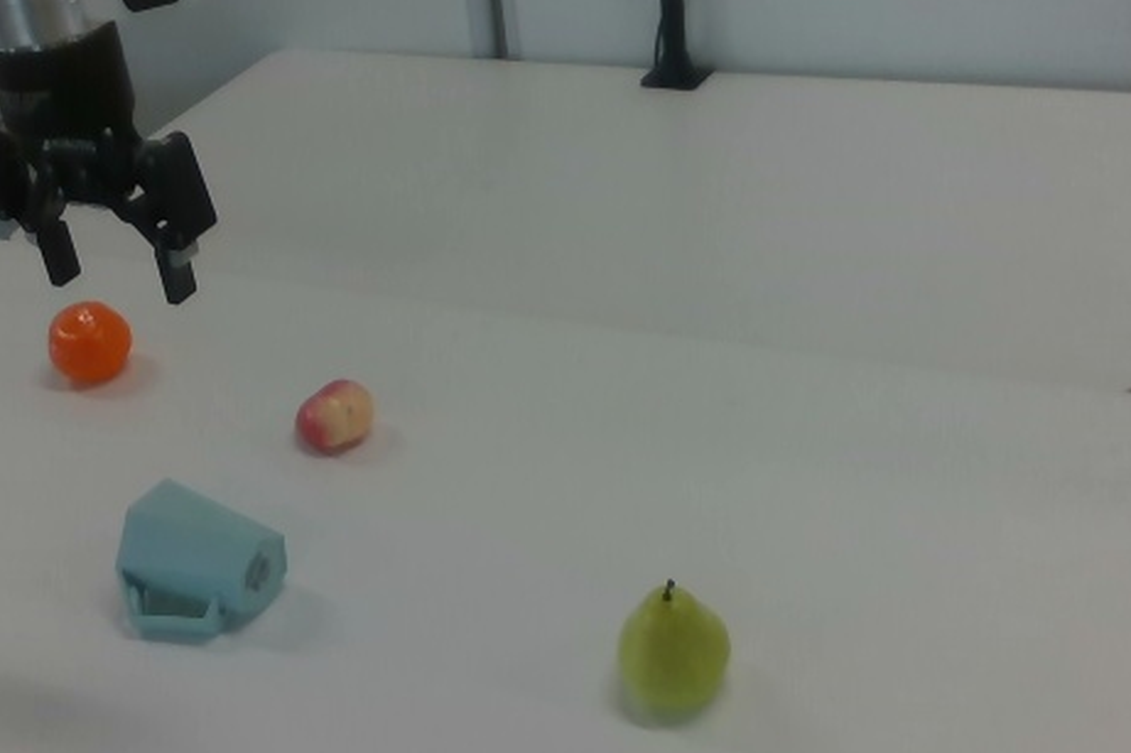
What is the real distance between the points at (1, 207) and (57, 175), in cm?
6.7
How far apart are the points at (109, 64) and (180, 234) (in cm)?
10.1
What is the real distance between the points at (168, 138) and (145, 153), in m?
0.017
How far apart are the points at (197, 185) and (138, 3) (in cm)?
10.6
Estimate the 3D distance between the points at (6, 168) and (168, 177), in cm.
12.8
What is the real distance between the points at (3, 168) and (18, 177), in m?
0.015
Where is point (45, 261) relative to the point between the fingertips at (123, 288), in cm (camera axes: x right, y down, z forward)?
-5.0, -1.7, 0.4
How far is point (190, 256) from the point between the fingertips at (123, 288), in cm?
6.2
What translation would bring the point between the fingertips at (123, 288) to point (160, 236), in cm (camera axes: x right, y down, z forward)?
3.5, -2.6, -5.8
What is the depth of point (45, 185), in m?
0.877
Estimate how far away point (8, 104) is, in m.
0.826
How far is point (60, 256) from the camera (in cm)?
92.8
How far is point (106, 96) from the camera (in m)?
0.830
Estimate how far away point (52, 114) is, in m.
0.819
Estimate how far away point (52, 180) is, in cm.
86.8
